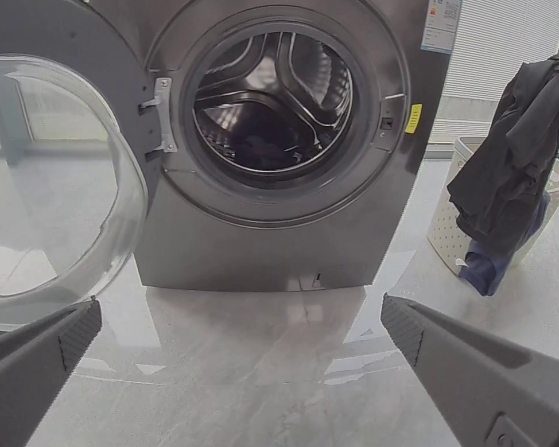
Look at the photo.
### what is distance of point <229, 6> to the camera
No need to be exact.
341mm.

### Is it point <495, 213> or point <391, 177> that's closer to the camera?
Point <495, 213>.

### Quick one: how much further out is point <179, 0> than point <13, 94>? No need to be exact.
118mm.

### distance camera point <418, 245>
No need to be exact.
974mm.

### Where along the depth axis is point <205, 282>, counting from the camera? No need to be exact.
716mm.

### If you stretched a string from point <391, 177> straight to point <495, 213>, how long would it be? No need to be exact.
204mm.

